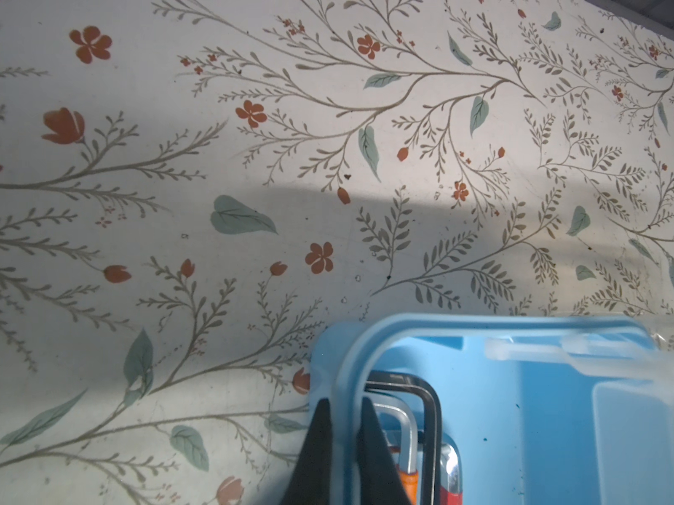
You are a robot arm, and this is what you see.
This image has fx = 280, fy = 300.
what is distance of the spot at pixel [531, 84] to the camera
About 227 millimeters from the camera.
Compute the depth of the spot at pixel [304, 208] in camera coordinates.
157 millimeters or so.
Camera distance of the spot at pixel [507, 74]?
About 220 millimeters from the camera.
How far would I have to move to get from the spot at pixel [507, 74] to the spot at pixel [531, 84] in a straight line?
Straight line: 26 millimeters.
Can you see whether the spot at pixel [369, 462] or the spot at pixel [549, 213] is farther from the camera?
The spot at pixel [549, 213] is further away.
